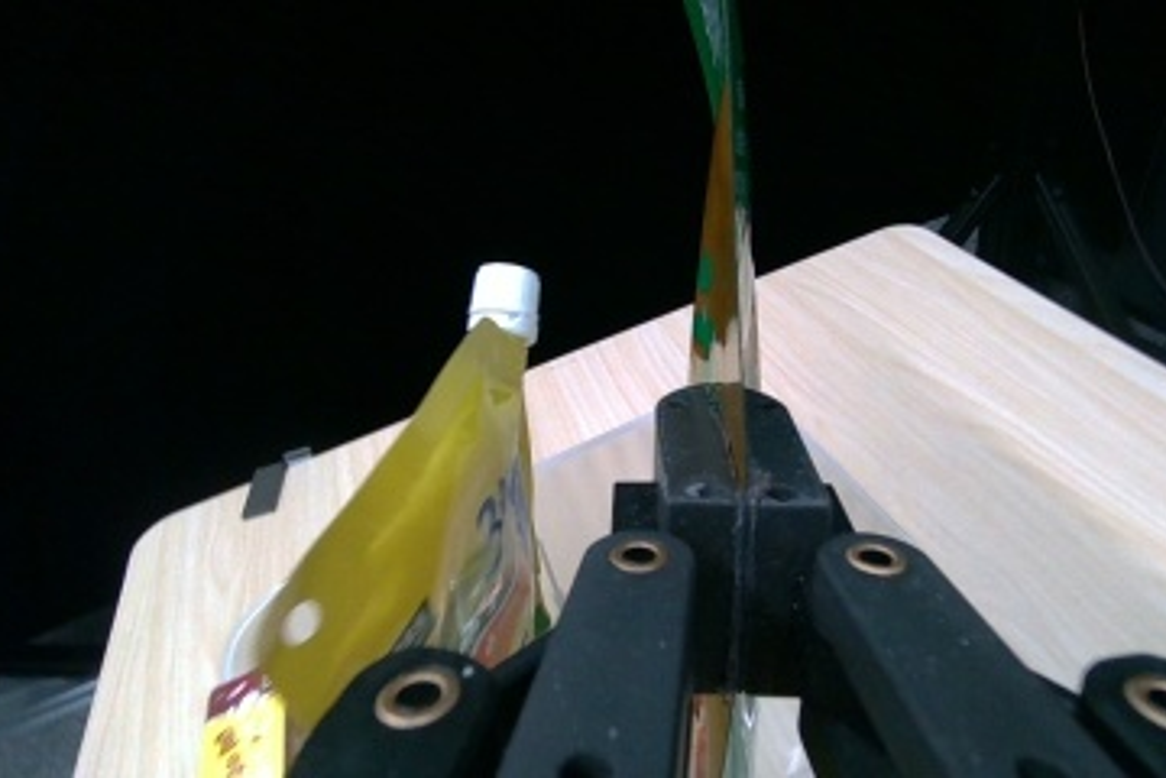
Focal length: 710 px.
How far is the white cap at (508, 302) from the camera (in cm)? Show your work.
True span ≈ 2.0 cm
Endpoints: (470, 296), (537, 307)
Apparent span = √((537 - 470)² + (307 - 296)²) = 68 px
Distance = focal length · true span / apparent span = 710 · 2.0 / 68 = 20.9 cm
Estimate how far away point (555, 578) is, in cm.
32.2
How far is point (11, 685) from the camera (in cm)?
116.4
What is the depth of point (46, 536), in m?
0.94
